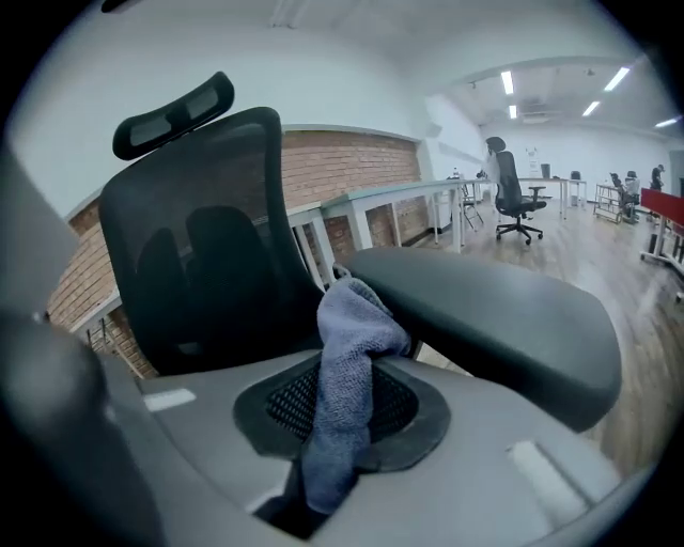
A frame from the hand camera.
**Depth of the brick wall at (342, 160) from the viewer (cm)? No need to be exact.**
131 cm

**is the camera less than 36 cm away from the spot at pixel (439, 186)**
nope

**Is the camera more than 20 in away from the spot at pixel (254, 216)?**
nope

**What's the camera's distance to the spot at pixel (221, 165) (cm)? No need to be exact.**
24 cm

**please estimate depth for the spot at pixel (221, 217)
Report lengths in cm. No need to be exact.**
25 cm

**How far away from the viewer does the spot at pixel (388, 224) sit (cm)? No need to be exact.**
177 cm

